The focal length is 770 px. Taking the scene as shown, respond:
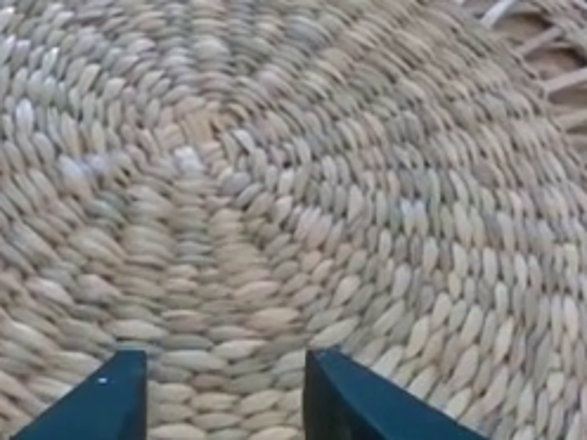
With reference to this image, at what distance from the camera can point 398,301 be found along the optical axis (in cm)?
19.9

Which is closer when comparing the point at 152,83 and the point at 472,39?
the point at 152,83

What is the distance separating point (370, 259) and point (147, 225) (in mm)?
59

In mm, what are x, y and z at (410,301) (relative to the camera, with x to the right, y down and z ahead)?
(28, 21, 200)

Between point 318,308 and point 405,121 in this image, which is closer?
point 318,308

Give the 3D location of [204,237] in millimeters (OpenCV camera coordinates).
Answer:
(-23, 4, 190)

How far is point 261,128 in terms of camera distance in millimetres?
220

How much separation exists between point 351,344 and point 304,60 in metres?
0.097

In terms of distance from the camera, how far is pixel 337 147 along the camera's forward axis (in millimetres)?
225

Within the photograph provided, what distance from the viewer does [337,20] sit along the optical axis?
0.854 ft

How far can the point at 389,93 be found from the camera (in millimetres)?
247

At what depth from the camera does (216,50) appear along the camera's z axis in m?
0.232

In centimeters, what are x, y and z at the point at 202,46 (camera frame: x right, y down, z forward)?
(-2.8, -5.2, 23.1)

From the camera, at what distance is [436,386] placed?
0.616 ft

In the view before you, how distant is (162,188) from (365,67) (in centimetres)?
8.8

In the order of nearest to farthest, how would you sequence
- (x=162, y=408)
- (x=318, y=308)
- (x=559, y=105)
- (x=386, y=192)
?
(x=162, y=408), (x=318, y=308), (x=386, y=192), (x=559, y=105)

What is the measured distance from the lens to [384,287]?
0.200 metres

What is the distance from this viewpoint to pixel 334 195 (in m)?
0.213

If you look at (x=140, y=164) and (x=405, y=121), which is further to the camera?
(x=405, y=121)

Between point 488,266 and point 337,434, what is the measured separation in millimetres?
130

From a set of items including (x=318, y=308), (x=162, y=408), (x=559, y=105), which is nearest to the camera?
(x=162, y=408)

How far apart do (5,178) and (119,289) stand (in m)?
0.041

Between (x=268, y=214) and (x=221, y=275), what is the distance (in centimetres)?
2.5
